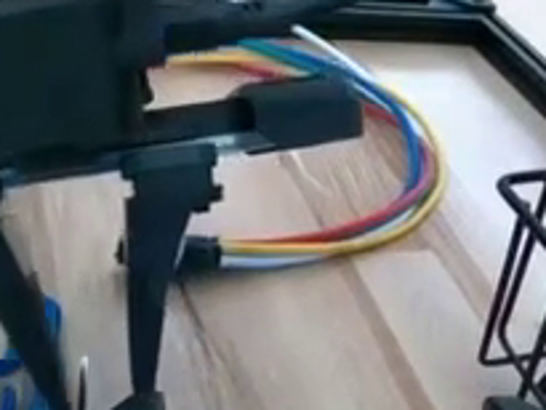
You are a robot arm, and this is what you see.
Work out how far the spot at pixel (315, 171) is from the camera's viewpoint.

17.6 inches.

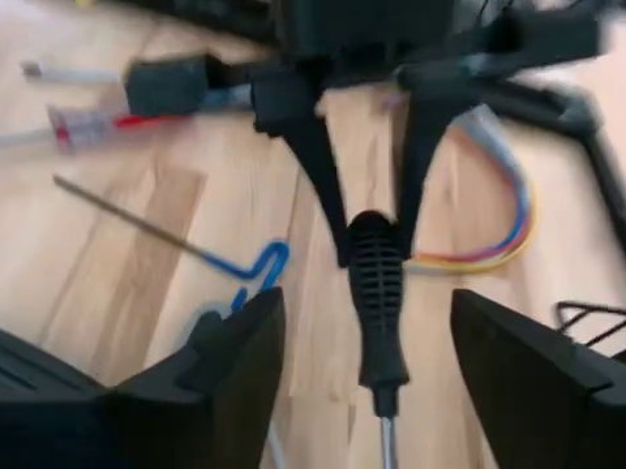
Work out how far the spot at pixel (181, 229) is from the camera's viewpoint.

12.0 inches.

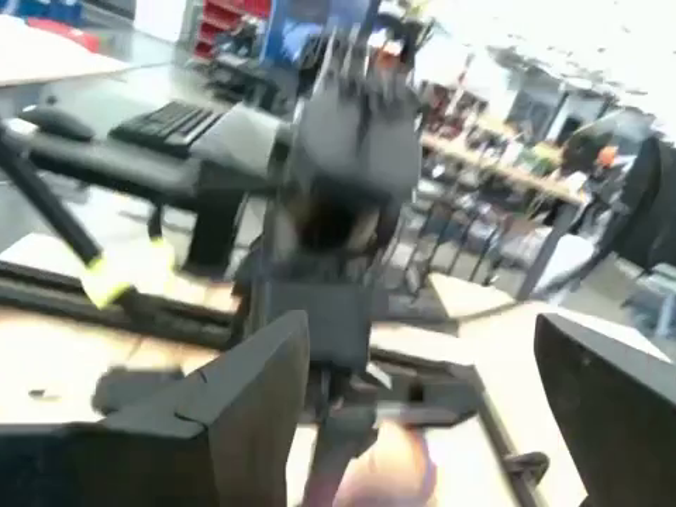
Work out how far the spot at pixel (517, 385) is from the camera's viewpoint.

32.2 inches.

